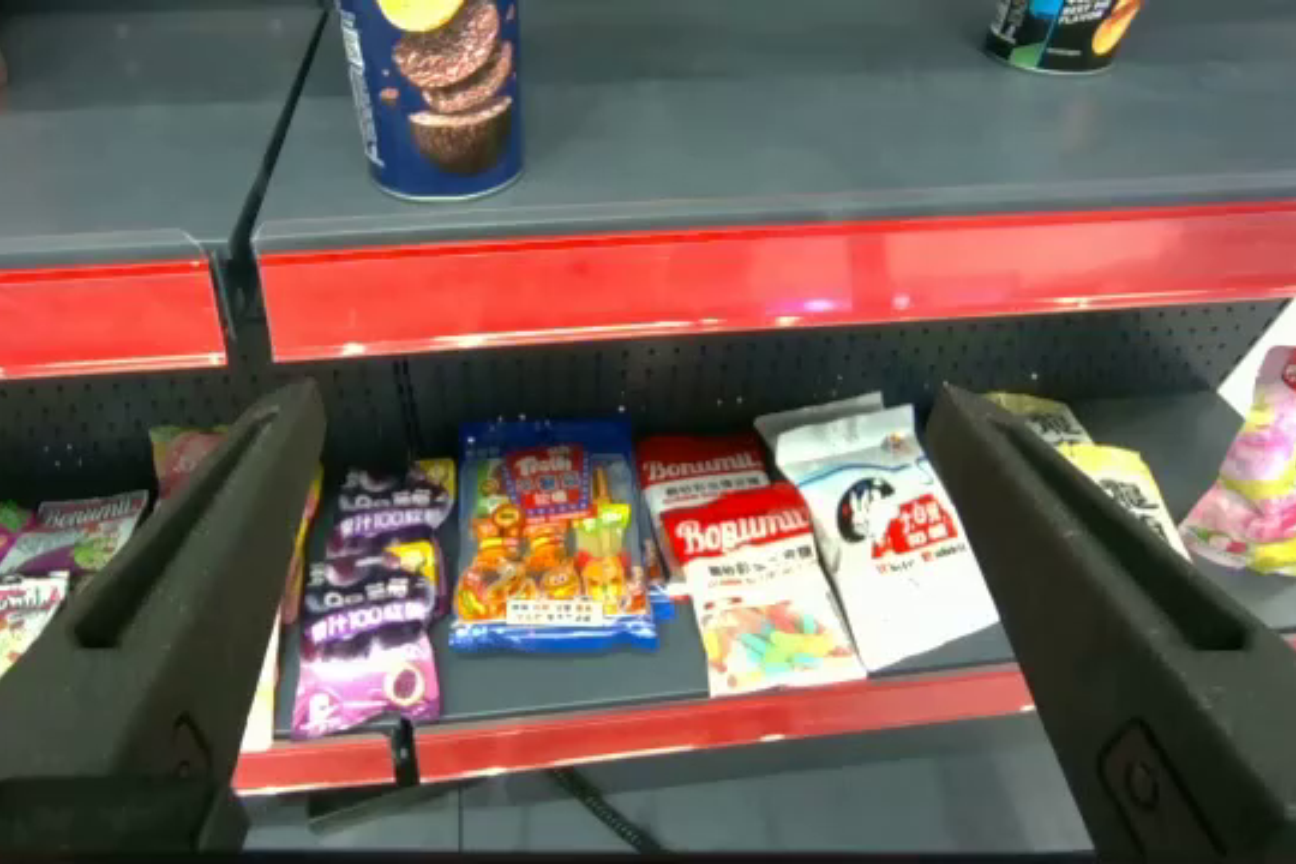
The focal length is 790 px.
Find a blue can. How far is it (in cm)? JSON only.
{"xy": [435, 97], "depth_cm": 28.6}
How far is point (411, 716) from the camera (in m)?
0.59
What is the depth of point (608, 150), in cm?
34.8
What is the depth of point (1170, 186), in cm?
32.2
